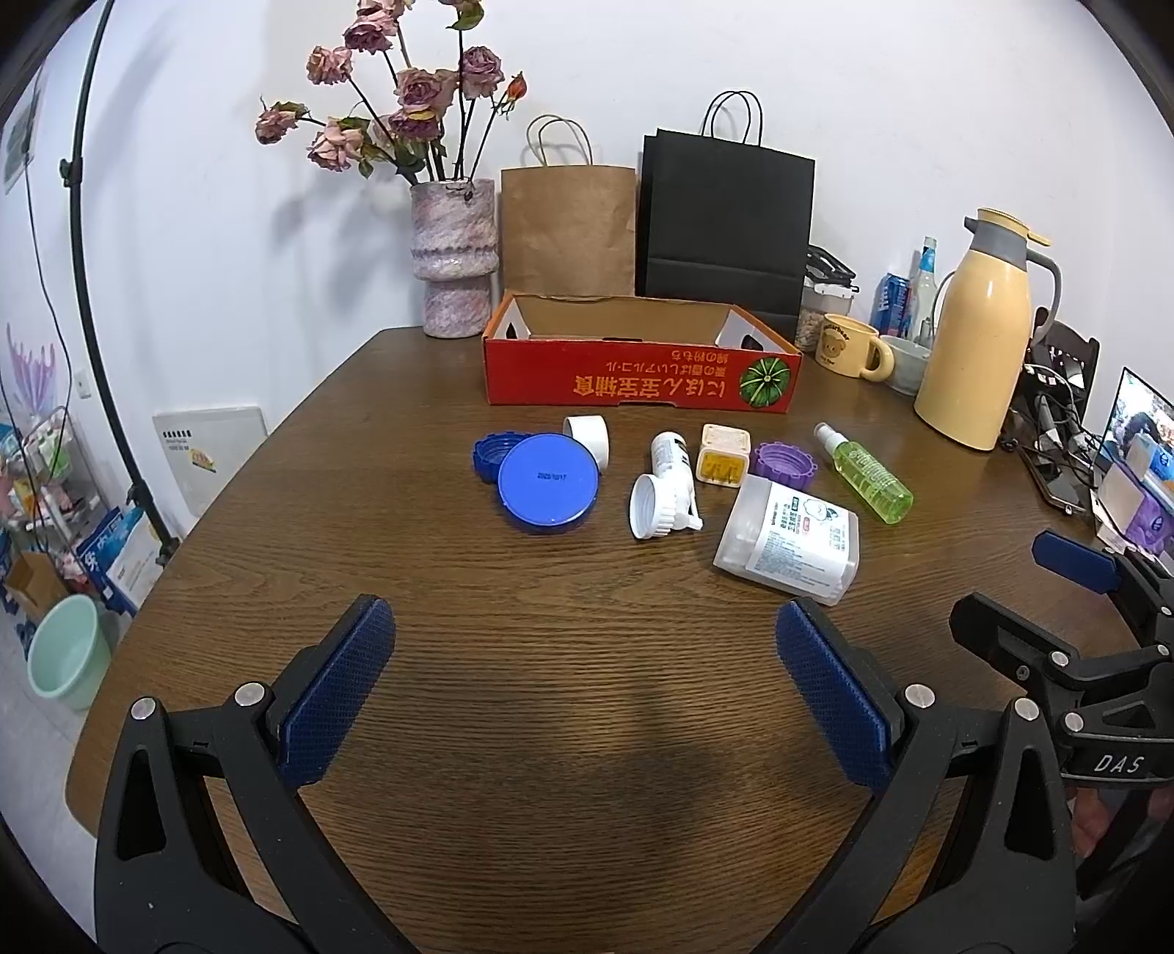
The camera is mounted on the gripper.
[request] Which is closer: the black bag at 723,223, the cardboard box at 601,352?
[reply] The cardboard box.
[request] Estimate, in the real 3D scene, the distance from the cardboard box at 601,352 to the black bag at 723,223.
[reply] 33.3cm.
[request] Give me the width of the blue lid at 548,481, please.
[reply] 6.3cm.
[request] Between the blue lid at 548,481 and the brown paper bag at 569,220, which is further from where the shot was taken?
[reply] The brown paper bag.
